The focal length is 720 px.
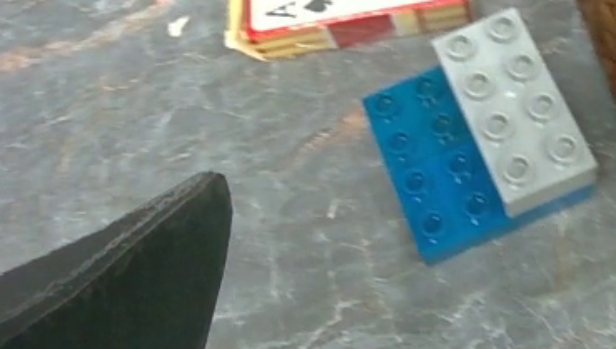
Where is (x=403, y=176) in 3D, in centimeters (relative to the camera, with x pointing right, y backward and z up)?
(3.4, -25.2, -0.1)

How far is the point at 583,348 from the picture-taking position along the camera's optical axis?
233mm

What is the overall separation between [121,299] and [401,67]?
0.197 meters

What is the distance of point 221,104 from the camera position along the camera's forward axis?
0.306 meters

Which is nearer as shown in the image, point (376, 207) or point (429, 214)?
point (429, 214)

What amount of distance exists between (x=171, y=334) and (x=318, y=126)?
0.171 meters

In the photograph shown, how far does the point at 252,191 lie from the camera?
28.9 centimetres

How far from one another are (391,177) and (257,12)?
0.089 meters

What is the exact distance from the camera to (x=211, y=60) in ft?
1.032

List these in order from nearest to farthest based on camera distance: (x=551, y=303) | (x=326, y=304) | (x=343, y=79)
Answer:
(x=551, y=303), (x=326, y=304), (x=343, y=79)

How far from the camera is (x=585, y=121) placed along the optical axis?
0.256 meters

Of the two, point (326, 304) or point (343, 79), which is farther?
point (343, 79)

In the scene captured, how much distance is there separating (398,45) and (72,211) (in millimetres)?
145

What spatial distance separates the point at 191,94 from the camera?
0.312 meters

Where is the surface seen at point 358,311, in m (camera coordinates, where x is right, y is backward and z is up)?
(0.019, -0.261, -0.048)

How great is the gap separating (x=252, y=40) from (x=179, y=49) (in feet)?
0.149

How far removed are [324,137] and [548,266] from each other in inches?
3.89

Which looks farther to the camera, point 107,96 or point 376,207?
point 107,96

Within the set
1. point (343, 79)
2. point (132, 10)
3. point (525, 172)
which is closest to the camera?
point (525, 172)

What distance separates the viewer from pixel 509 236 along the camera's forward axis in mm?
252

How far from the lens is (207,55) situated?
0.316 metres

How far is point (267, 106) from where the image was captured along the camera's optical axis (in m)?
0.299

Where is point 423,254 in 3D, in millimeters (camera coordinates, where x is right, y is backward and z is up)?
(39, -244, -27)
